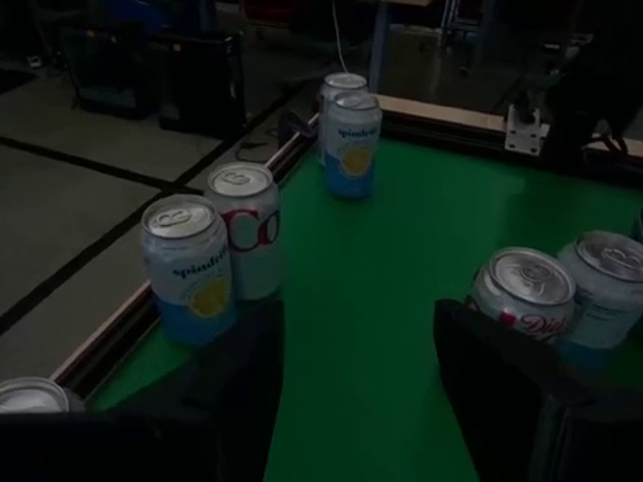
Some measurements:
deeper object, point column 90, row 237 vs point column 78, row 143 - point column 78, row 143
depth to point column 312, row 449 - 0.312 m
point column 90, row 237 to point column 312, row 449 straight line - 1.810 m
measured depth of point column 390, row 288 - 0.444 m
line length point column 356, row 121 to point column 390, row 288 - 0.196 m
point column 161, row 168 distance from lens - 2.286 m
